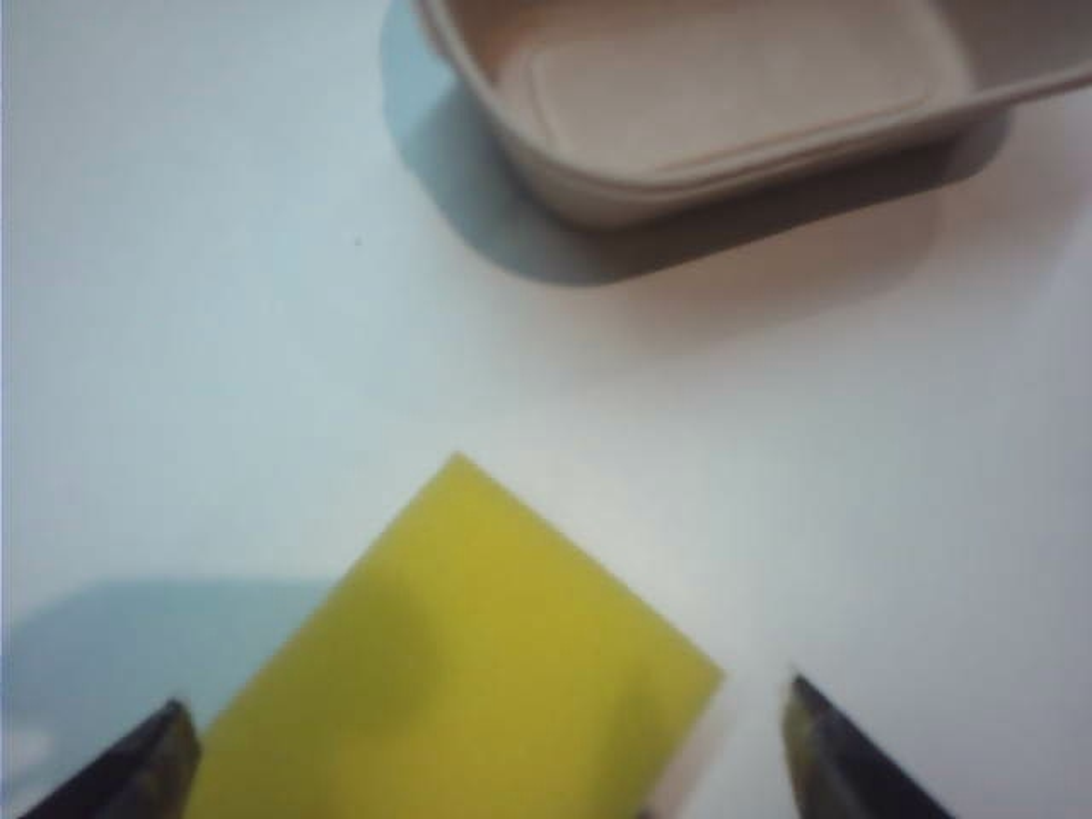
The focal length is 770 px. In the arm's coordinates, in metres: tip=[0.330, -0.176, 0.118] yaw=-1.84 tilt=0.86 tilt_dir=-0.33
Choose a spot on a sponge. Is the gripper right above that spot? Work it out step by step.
Sponge: at (463, 667)
Where the gripper would land: (485, 711)
Gap right in the picture ~ -0.005 m
Gap up in the picture ~ 0.008 m
Picture right, in the arm's axes = (cos(yaw), sin(yaw)) = (cos(-1.84), sin(-1.84)) = (-0.266, -0.964)
Picture up, in the arm's axes = (-sin(yaw), cos(yaw)) = (0.964, -0.266)
Move = gap right * picture right + gap up * picture up = -0.005 * (-0.266, -0.964) + 0.008 * (0.964, -0.266) = (0.009, 0.003) m
Goal = tip + move = (0.330, -0.176) + (0.009, 0.003) = (0.339, -0.173) m
Distance to move = sqrt(0.009**2 + 0.003**2) = 0.009 m
Lined up (within 0.02 m)? 0.009 < 0.02, so yes
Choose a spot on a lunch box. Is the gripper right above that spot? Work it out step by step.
Lunch box: at (598, 195)
Where the gripper would land: (485, 711)
Gap right in the picture ~ 0.019 m
Gap up in the picture ~ 0.109 m
Picture right, in the arm's axes = (cos(yaw), sin(yaw)) = (cos(-1.84), sin(-1.84)) = (-0.266, -0.964)
Picture up, in the arm's axes = (-sin(yaw), cos(yaw)) = (0.964, -0.266)
Move = gap right * picture right + gap up * picture up = 0.019 * (-0.266, -0.964) + 0.109 * (0.964, -0.266) = (0.100, -0.047) m
Goal = tip + move = (0.330, -0.176) + (0.100, -0.047) = (0.430, -0.223) m
Distance to move = sqrt(0.100**2 + (-0.047)**2) = 0.110 m
Lined up (within 0.02 m)? 0.110 >= 0.02, so no
